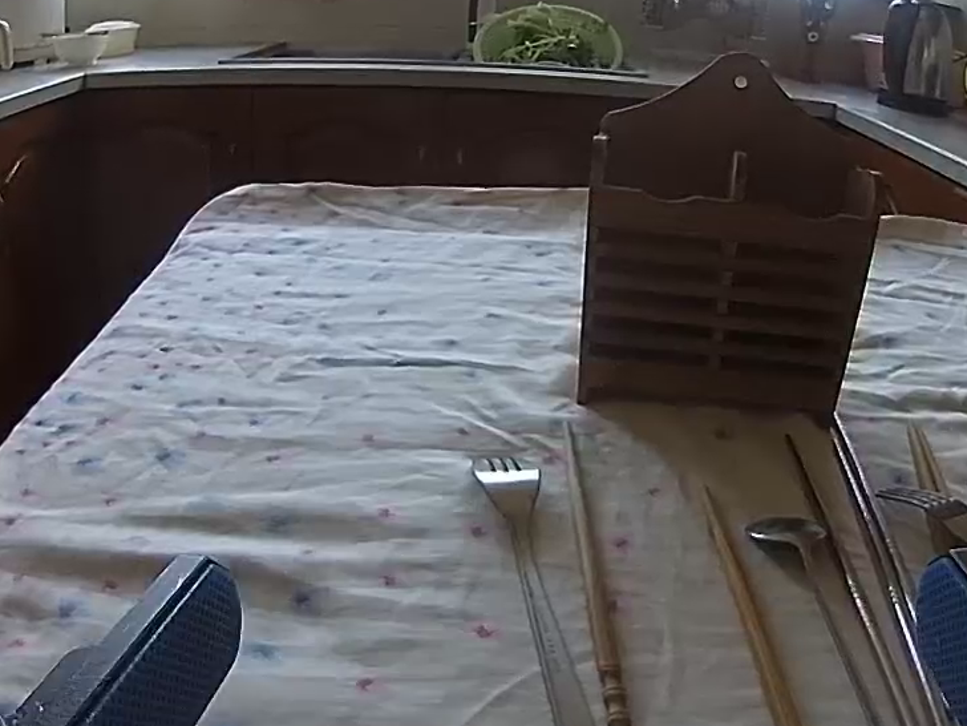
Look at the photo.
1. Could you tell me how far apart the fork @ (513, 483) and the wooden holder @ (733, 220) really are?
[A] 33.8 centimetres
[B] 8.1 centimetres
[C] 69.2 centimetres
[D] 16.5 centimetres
D
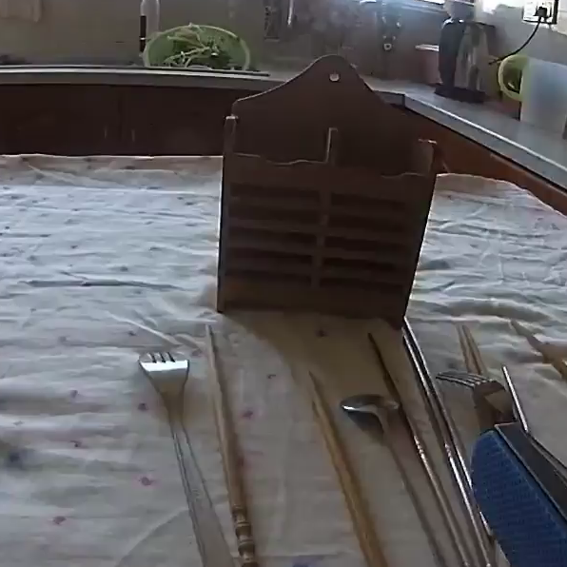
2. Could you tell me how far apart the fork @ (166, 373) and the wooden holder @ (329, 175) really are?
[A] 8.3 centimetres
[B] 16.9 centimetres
B
